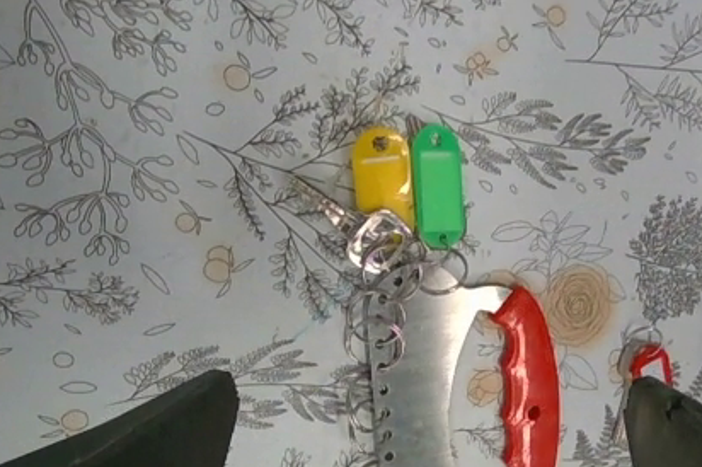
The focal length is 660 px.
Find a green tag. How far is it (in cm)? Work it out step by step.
Location: (437, 152)
Edge pixels: (436, 124), (440, 247)
Apparent size = sqrt((440 - 436)^2 + (247 - 124)^2) = 123 px
True size ≈ 4.9 cm
Distance from the camera = focal length * true size / apparent size = 660 * 4.9 / 123 = 26.3 cm
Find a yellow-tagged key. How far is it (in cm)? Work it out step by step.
Location: (379, 159)
Edge pixels: (379, 128), (384, 208)
Apparent size = sqrt((384 - 379)^2 + (208 - 128)^2) = 80 px
True size ≈ 3.0 cm
Distance from the camera = focal length * true size / apparent size = 660 * 3.0 / 80 = 24.8 cm
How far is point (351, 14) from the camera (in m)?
0.25
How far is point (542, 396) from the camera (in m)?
0.30
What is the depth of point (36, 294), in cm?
22.3
